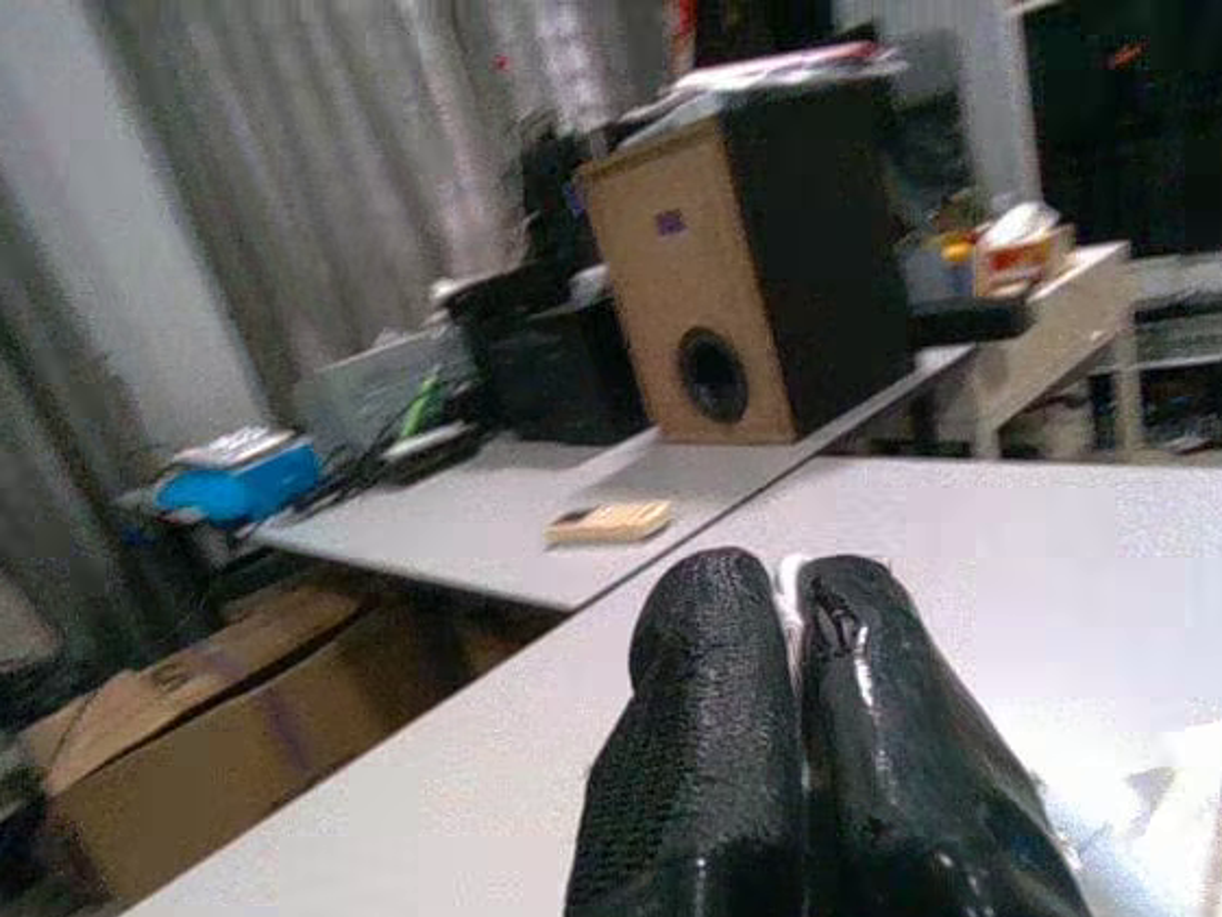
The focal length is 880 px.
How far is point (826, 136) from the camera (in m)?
0.881
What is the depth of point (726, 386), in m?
0.937
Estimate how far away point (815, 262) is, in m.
0.892
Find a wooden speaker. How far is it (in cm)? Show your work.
Pixel: (743, 223)
Edges: (731, 108), (774, 441)
Span in pixels = sqrt((774 - 731)**2 + (441 - 108)**2) = 336 px
Physical span ~ 32.2 cm
Depth = focal length * physical span / span in pixels = 880 * 32.2 / 336 = 84.3 cm
